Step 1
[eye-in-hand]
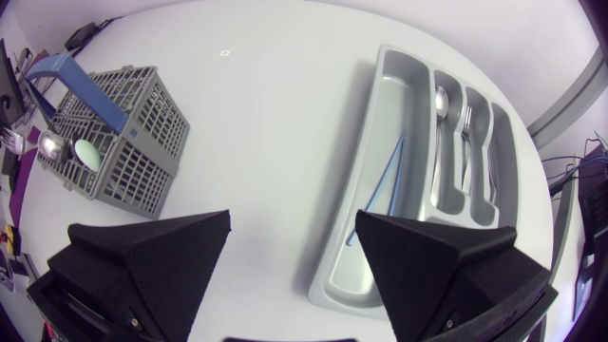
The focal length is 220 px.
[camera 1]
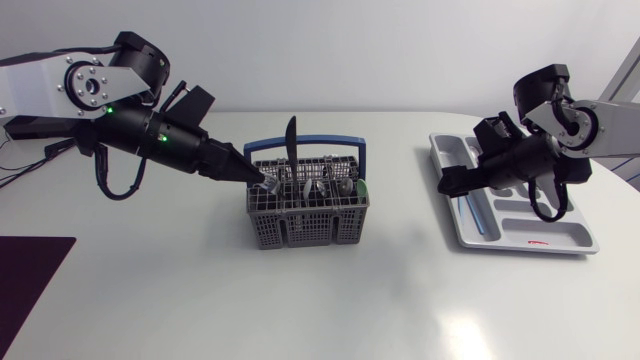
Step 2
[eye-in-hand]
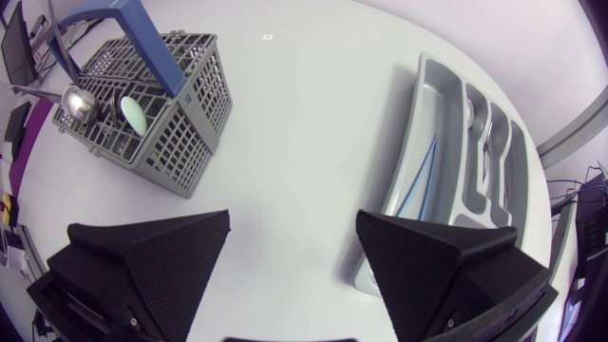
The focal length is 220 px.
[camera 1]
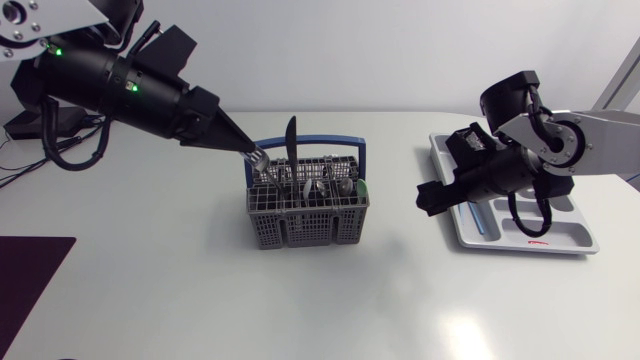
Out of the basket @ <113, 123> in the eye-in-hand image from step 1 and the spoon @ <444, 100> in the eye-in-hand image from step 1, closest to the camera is the basket.
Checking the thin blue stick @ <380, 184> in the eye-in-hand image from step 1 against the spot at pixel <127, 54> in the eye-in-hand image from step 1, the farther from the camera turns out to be the spot at pixel <127, 54> in the eye-in-hand image from step 1.
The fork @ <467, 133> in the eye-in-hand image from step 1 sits 277 millimeters from the camera.
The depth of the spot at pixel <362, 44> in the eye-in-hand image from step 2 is 356 millimeters.
